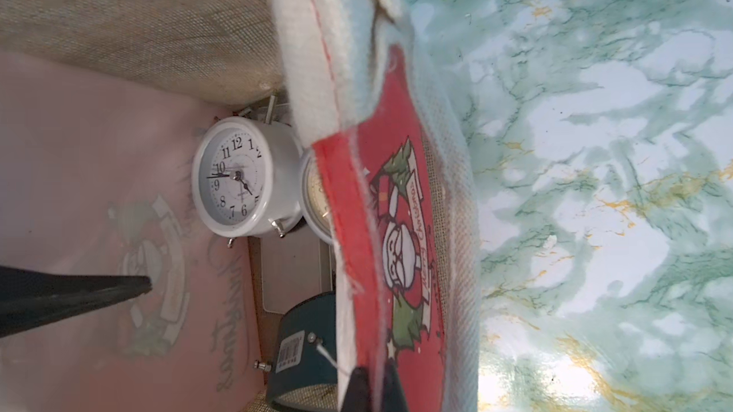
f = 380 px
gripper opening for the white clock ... 77 mm
